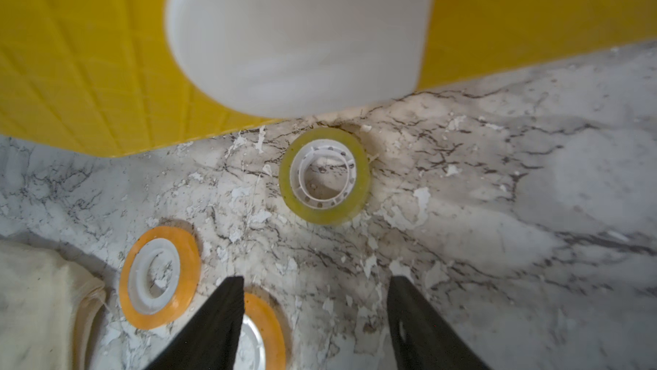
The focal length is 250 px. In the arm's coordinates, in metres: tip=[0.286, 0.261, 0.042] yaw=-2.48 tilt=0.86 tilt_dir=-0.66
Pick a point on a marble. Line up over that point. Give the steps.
Marble: pixel (509, 212)
Going straight down, the gripper lands at: (328, 284)
Error right in the image ≈ 0.087 m
Error up in the image ≈ 0.031 m
Image right, in the arm's axes = (cos(yaw), sin(yaw)) = (cos(-2.48), sin(-2.48)) = (-0.789, -0.614)
Image up, in the arm's axes = (-sin(yaw), cos(yaw)) = (0.614, -0.789)
Move = error right · image right + error up · image up = 0.087 · (-0.789, -0.614) + 0.031 · (0.614, -0.789) = (-0.050, -0.078) m
Goal = tip + move = (0.286, 0.261) + (-0.050, -0.078) = (0.236, 0.183) m
Distance to move = √((-0.050)² + (-0.078)²) = 0.093 m
Lined up before the move (within 0.02 m)? 0.093 ≥ 0.02, so no
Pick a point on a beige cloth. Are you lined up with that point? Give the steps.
Beige cloth: pixel (30, 300)
Going straight down, the gripper lands at: (328, 284)
Error right in the image ≈ -0.208 m
Error up in the image ≈ -0.017 m
Image right, in the arm's axes = (cos(yaw), sin(yaw)) = (cos(-2.48), sin(-2.48)) = (-0.789, -0.614)
Image up, in the arm's axes = (-sin(yaw), cos(yaw)) = (0.614, -0.789)
Move = error right · image right + error up · image up = -0.208 · (-0.789, -0.614) + (-0.017) · (0.614, -0.789) = (0.154, 0.141) m
Goal = tip + move = (0.286, 0.261) + (0.154, 0.141) = (0.440, 0.402) m
Distance to move = √(0.154² + 0.141²) = 0.209 m
Lined up (within 0.02 m)? 0.209 ≥ 0.02, so no
